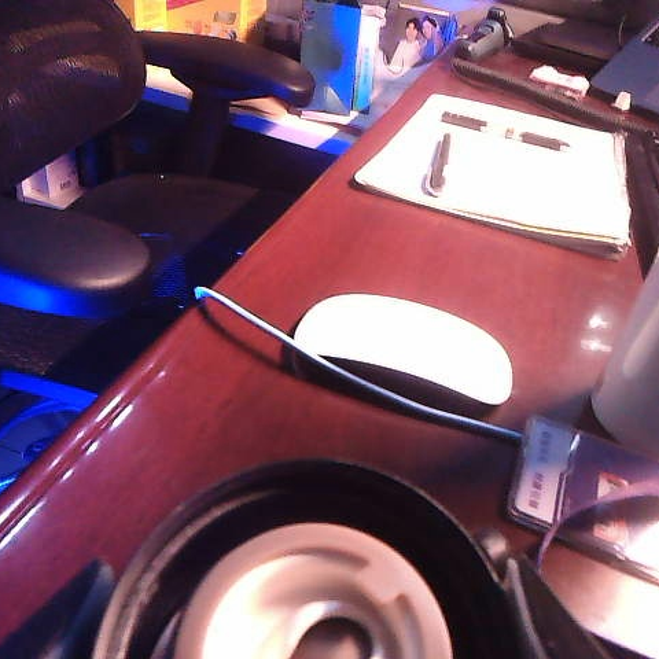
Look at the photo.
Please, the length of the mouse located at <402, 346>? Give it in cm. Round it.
11 cm.
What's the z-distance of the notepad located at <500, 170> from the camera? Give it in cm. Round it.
56 cm.
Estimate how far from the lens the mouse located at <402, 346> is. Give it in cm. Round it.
32 cm.
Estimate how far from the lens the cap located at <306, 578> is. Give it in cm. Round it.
10 cm.
